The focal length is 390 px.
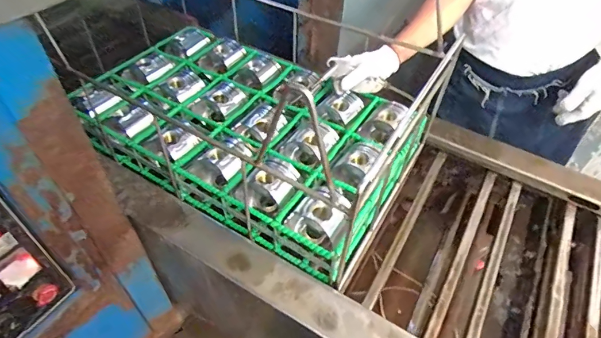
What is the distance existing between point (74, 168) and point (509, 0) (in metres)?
0.952

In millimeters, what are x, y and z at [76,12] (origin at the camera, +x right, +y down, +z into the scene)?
(-633, -441, 1099)

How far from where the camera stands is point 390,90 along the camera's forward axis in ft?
3.189

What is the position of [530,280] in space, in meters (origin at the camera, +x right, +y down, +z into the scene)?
(0.502, 0.245, 0.850)

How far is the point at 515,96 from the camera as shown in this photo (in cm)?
98.9

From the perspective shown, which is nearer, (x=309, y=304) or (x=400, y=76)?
(x=309, y=304)

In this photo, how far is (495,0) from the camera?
2.930 ft

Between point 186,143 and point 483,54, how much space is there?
0.744 meters

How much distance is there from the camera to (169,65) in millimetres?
1101

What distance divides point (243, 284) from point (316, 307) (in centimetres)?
14.1

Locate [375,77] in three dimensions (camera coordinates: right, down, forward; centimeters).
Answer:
(17.7, -21.6, 91.7)

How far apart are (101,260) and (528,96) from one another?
1049mm

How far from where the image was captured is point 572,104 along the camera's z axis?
34.59 inches

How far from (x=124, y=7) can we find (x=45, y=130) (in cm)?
73.9

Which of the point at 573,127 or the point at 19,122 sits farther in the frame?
the point at 573,127

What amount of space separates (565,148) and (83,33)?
143.8 centimetres

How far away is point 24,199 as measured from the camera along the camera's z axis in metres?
0.595

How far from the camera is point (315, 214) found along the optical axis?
75.7 centimetres

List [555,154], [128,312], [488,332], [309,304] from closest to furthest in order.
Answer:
[309,304] → [488,332] → [128,312] → [555,154]

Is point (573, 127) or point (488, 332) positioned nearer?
point (488, 332)

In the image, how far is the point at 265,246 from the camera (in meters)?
0.813

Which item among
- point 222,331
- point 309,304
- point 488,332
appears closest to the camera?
point 309,304

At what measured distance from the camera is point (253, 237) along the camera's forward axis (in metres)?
0.817
